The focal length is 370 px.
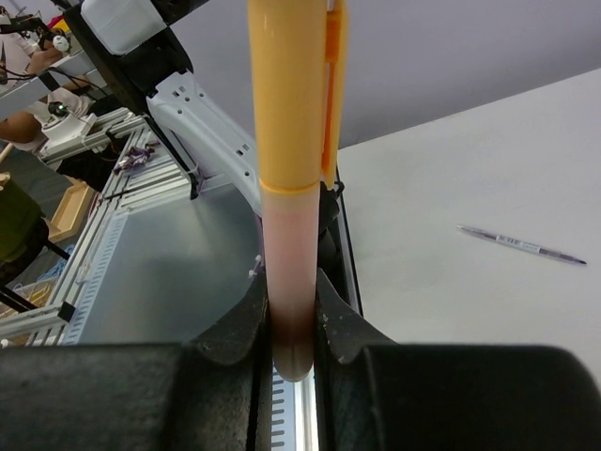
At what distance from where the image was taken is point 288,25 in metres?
0.063

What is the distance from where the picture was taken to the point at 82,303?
0.668 m

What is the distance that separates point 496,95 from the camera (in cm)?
69.3

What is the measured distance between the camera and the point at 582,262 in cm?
40.5

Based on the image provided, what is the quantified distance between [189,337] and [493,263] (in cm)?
42.1

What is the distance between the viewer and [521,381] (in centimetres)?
3.3

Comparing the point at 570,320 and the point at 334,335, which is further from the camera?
the point at 570,320

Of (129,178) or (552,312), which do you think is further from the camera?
(129,178)

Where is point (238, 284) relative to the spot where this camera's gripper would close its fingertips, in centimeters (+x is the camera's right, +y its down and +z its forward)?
(-9.0, 6.8, 41.8)

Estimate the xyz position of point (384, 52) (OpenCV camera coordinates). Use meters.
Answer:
(0.149, -0.302, 0.632)

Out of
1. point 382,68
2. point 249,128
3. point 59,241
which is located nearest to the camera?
point 382,68

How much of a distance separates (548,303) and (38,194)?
12.874 ft

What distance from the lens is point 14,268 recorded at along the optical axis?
117.5 cm

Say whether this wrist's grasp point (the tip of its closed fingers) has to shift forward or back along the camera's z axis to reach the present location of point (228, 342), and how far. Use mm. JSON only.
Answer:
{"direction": "back", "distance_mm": 71}

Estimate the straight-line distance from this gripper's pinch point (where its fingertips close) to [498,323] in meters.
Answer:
0.340

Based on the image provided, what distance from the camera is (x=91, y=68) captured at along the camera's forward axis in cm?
56.6

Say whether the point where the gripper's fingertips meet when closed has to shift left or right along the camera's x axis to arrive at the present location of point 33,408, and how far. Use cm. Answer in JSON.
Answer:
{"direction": "left", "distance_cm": 2.1}

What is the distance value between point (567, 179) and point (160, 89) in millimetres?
528

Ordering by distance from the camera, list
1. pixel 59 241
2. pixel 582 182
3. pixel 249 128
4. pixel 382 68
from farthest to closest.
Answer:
pixel 59 241, pixel 249 128, pixel 382 68, pixel 582 182

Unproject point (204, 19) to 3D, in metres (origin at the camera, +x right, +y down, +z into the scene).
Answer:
(-0.151, -0.332, 0.583)

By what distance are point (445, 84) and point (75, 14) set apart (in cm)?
58.8

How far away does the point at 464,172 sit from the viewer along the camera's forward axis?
0.552 meters

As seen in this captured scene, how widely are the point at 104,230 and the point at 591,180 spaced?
87.6cm

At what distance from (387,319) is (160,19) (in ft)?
1.275

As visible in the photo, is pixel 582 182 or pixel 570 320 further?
pixel 582 182

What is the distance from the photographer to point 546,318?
38.1cm

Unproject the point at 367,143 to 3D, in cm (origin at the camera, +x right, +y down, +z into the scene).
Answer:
(12.8, -15.5, 68.4)
